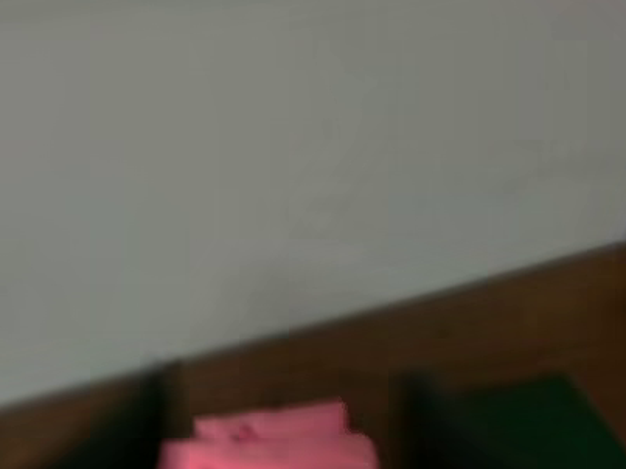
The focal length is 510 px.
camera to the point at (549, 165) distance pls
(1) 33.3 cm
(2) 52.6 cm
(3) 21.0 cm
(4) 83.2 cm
2
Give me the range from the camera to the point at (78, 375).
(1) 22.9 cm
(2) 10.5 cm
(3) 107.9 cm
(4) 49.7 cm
4
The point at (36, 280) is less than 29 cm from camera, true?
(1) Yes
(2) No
2
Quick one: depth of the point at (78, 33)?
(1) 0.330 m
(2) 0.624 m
1
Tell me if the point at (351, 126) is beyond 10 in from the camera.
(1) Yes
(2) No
1
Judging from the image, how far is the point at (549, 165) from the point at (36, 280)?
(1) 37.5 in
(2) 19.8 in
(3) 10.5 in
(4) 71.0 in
2
